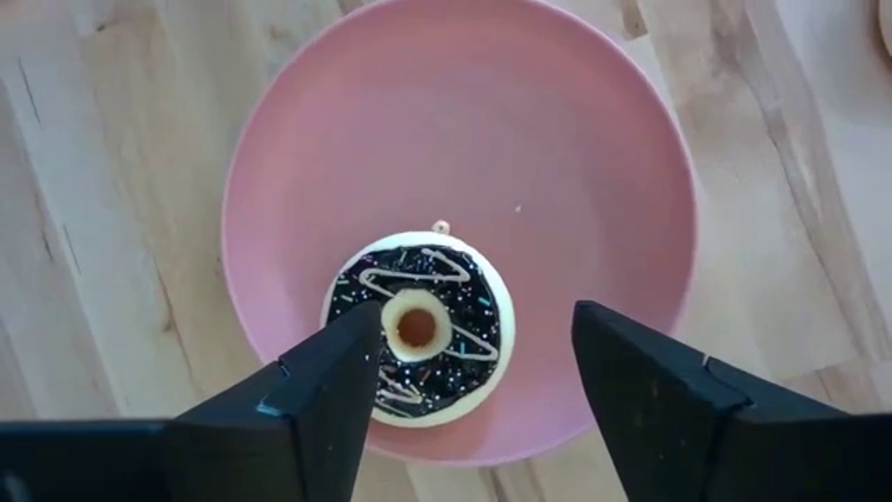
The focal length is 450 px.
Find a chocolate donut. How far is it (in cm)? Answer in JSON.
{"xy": [420, 335], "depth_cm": 19.5}
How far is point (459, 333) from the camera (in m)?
0.189
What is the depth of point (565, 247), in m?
0.204
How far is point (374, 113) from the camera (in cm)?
21.0
